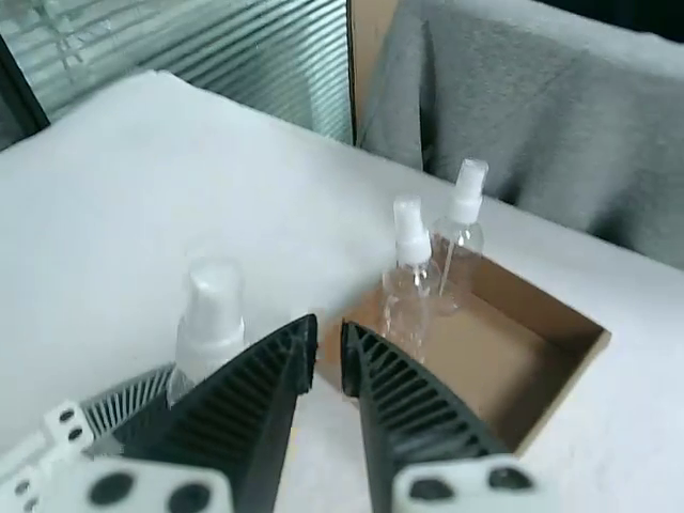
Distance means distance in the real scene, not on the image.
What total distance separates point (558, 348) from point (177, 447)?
35.7cm

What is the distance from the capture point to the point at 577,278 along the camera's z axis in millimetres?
425

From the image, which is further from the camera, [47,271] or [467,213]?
[47,271]

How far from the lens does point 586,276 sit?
16.80 inches

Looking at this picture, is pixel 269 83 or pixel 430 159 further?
pixel 269 83

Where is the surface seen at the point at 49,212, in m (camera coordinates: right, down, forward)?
(-0.320, -0.047, 0.511)

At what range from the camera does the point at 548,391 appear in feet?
1.174

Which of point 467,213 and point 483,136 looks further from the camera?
point 483,136

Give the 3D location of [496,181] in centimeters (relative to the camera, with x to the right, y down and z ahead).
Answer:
(14.0, -7.4, 47.0)

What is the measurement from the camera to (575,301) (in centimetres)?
41.1

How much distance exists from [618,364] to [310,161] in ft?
1.183

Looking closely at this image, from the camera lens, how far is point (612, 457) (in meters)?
0.330

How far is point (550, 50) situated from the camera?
0.355 m

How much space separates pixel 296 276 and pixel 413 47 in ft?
0.785

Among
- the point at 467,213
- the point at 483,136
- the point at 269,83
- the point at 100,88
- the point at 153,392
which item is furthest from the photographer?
the point at 269,83

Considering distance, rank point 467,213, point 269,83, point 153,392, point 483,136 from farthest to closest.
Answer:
point 269,83, point 483,136, point 467,213, point 153,392

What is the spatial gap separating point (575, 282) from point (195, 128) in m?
0.462

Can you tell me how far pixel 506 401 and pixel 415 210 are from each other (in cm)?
17.7

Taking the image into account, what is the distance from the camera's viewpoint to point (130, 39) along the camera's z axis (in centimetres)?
69.8

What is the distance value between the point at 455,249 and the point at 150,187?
35.4cm

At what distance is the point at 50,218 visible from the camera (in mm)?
505

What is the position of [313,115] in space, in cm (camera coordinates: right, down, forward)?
(-8.9, -31.8, 108.7)

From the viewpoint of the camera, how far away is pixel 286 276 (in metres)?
0.444
